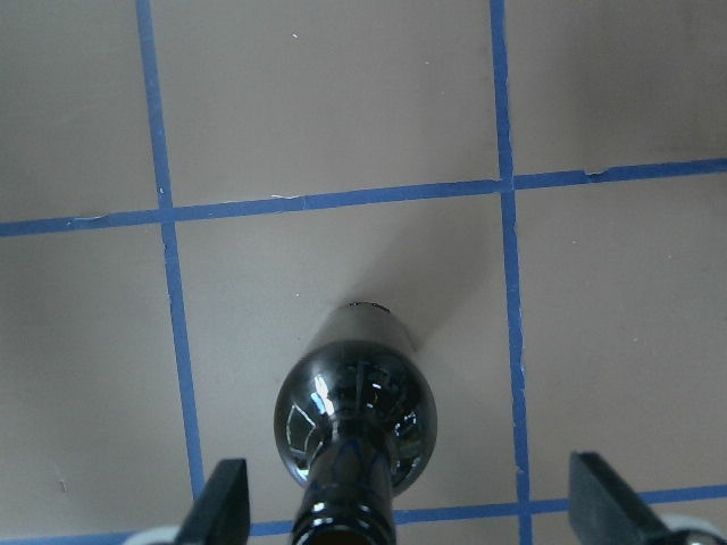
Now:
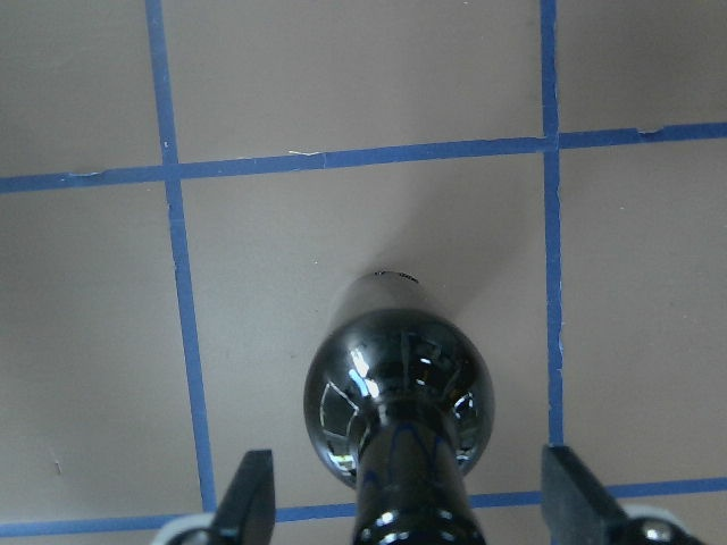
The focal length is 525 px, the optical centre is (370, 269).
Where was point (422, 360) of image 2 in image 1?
[373, 385]
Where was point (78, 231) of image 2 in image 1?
[83, 269]
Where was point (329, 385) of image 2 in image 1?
[294, 406]
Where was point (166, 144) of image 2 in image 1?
[161, 190]
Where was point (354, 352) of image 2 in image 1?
[317, 378]
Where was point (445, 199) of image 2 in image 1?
[413, 236]
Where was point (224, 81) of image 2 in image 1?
[213, 134]
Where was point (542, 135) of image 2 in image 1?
[499, 178]
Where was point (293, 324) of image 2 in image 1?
[278, 351]
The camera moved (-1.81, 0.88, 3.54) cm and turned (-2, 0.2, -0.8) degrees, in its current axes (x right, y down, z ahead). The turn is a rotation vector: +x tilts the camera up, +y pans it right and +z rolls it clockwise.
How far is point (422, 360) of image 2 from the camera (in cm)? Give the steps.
In image 1: (373, 385)
Lens distortion: small
Corrected for the turn = (373, 385) rotated by (2, -0.2, 0.8) degrees = (370, 366)
Disparity in x = 370 - 422 = -52 px
Pixels from centre = 370 - 370 = 0 px
Depth = (focal length * move right - pixels from centre * move ahead) / disparity = (525 * (-1.81) - 0 * 3.54) / (-52) = (-950.25 - 0) / (-52) = -950.25 / (-52) = 18.3 cm
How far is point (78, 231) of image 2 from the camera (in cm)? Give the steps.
In image 1: (83, 269)
Lens distortion: small
Corrected for the turn = (83, 269) rotated by (2, -0.2, 0.8) degrees = (81, 247)
Disparity in y = 247 - 231 = 16 px
Pixels from centre = 247 - 269 = -22 px
Depth = (focal length * move down - pixels from centre * move ahead) / disparity = (525 * 0.88 - (-22) * 3.54) / 16 = (462 - (-77.88)) / 16 = 539.88 / 16 = 33.7 cm
